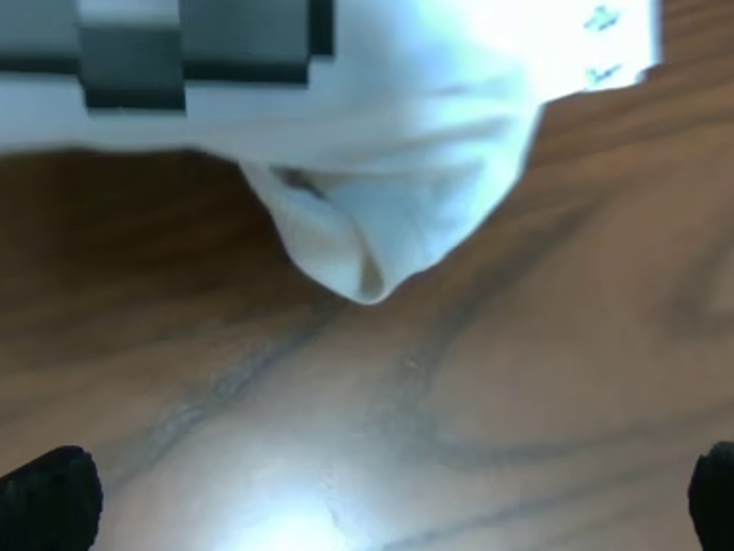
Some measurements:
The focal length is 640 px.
Work out whether the spot at [428, 116] or the spot at [53, 75] is the more distant one.
Answer: spot at [428, 116]
Estimate the distance that separates the spot at [18, 253] and the spot at [166, 309]. Answer in cm.
Answer: 3.9
What distance separates the spot at [217, 440] from the spot at [428, 116] (cm)?
Answer: 10.2
Who's closer to the camera, the spot at [549, 423] or the spot at [18, 253]?
Answer: spot at [18, 253]
